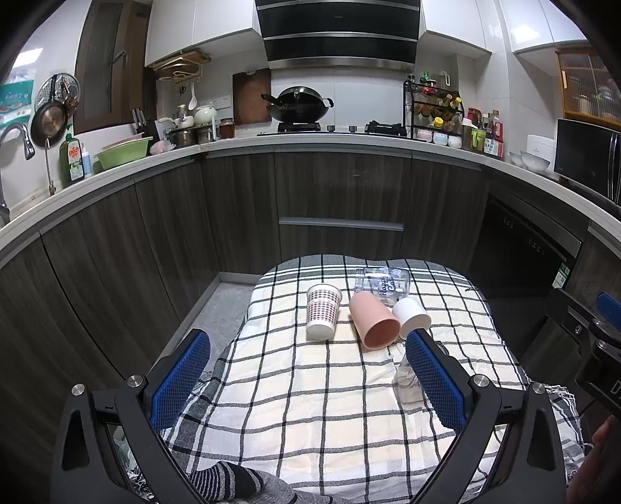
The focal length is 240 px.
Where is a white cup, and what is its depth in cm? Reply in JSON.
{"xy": [408, 310], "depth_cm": 40.6}
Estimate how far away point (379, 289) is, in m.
0.498
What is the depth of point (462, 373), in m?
0.069
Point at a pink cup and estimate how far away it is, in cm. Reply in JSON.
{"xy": [376, 322], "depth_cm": 37.4}
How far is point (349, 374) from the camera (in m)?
0.363
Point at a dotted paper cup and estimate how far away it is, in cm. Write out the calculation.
Pixel: (324, 298)
Endpoints: (323, 340), (324, 284)
Apparent size = sqrt((324 - 323)^2 + (340 - 284)^2) = 56 px
Actual size: about 10.8 cm
Distance from the camera = focal length * actual size / apparent size = 240 * 10.8 / 56 = 46.3 cm
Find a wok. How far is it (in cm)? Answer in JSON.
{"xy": [300, 104], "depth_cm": 95.4}
